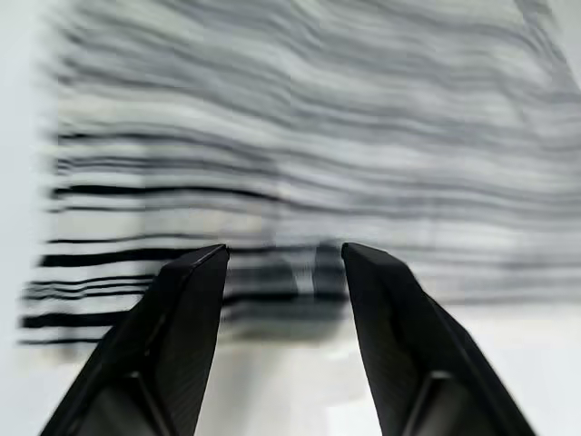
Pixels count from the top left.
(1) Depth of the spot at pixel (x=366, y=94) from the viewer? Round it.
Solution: around 0.15 m
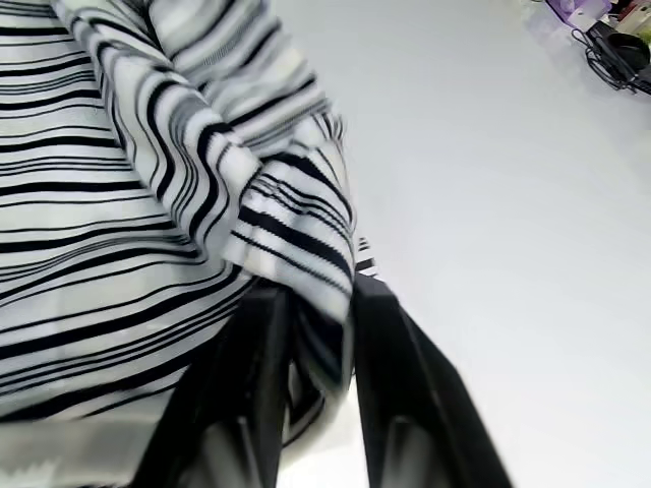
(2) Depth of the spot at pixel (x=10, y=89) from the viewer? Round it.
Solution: around 0.14 m
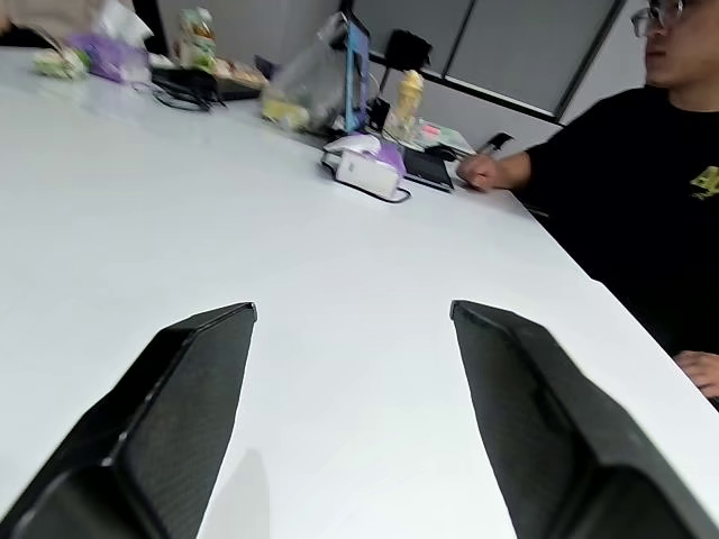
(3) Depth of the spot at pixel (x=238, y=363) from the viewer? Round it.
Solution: around 0.09 m
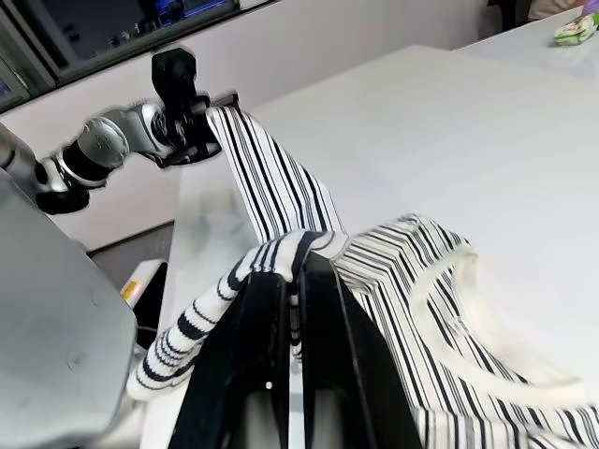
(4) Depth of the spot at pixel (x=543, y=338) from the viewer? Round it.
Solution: around 0.24 m
